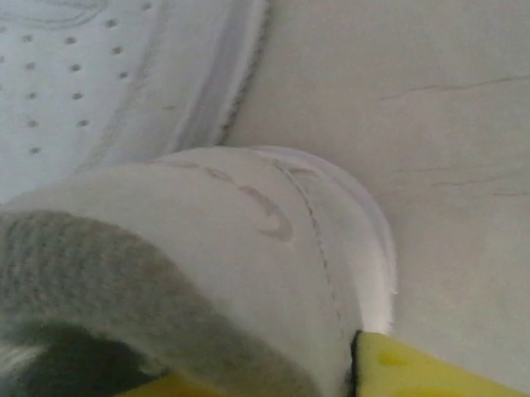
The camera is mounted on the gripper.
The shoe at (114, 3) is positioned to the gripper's left.
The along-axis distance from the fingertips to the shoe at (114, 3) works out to 5.7 centimeters.
